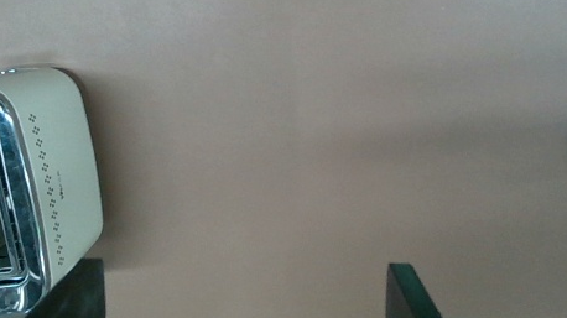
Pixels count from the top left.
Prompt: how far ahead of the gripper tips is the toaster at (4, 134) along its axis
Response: Still 12 inches.

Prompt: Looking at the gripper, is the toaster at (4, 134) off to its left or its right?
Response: Left, I think.

